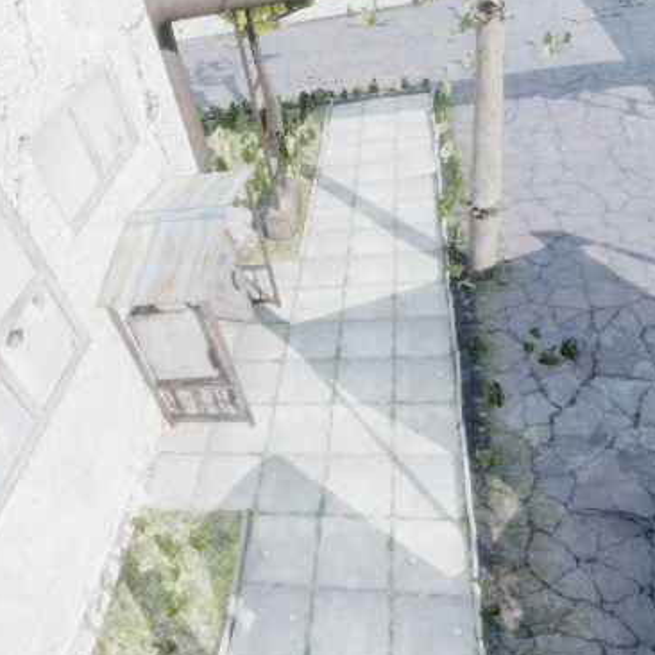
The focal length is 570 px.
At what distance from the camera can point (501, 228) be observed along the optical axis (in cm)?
1238

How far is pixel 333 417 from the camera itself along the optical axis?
9.42 meters

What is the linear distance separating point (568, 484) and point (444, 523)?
1.79m

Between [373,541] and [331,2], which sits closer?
[373,541]

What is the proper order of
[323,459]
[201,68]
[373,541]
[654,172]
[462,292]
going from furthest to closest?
[201,68], [654,172], [462,292], [323,459], [373,541]

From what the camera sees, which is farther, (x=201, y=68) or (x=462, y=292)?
(x=201, y=68)

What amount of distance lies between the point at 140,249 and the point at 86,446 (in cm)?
281

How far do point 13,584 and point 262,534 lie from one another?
10.8ft

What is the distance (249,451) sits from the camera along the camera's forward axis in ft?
30.0

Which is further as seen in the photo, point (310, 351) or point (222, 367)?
point (310, 351)

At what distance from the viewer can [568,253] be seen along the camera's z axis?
37.8 feet

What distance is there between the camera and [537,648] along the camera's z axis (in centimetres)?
674

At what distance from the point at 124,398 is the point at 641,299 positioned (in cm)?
884

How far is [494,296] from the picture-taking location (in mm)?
10934

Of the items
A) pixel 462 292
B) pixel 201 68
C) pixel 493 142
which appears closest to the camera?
pixel 493 142

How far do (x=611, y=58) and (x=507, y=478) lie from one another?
48.7ft

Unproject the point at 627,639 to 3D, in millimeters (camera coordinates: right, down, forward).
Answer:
(3338, 3503, 6702)

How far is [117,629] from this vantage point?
742 cm

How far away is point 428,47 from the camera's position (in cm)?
2033

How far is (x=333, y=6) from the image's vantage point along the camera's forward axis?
25.7 m

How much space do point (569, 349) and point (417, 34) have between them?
644 inches

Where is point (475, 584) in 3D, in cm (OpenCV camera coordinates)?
(178, 314, 717)

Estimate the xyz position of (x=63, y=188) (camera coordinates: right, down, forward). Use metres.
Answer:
(-5.63, -2.95, 11.80)
